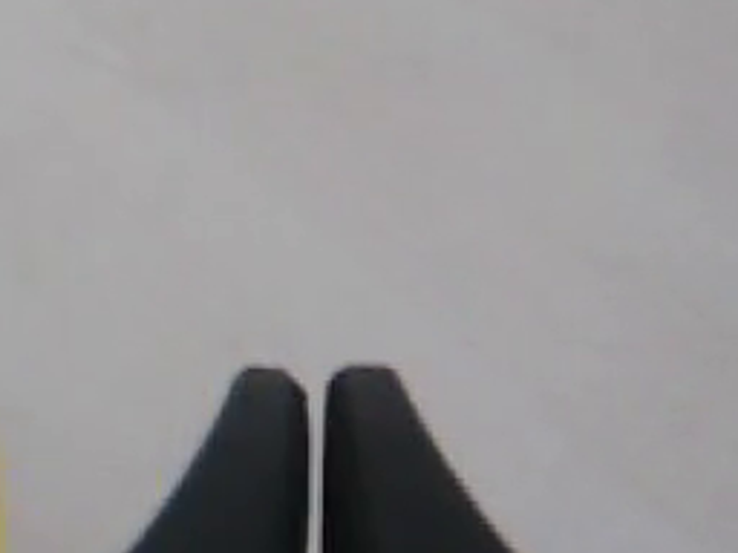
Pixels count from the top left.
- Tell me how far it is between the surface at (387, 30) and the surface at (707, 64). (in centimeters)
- The distance is about 8.1 centimeters.
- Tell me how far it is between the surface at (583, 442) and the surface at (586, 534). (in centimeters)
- The distance is about 1.9 centimeters.
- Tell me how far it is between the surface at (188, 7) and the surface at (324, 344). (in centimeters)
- The distance is about 9.7 centimeters.
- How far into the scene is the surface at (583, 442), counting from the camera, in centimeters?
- Maybe 30.2 centimeters.
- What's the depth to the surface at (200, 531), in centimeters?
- The surface at (200, 531) sits about 9.1 centimeters away.
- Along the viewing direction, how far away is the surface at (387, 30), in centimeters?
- Roughly 35.0 centimeters.
